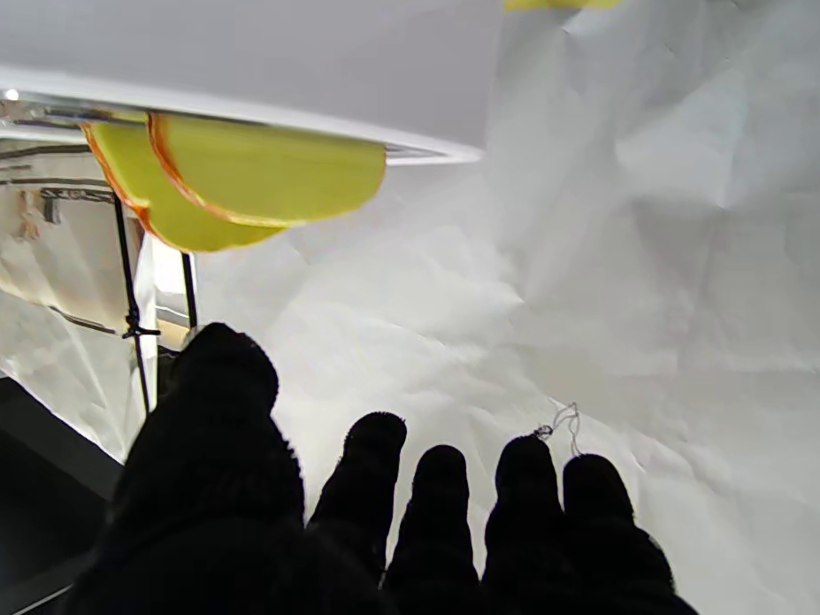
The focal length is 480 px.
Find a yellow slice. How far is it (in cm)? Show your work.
Pixel: (278, 178)
Opposite edges: (161, 164), (377, 188)
Size in pixels = sqrt((377 - 161)^2 + (188 - 164)^2) = 217 px
Physical size: about 7.4 cm
Depth = focal length * physical size / size in pixels = 480 * 7.4 / 217 = 16.4 cm
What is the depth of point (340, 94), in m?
0.138
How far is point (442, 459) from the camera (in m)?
0.145
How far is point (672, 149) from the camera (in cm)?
66.9
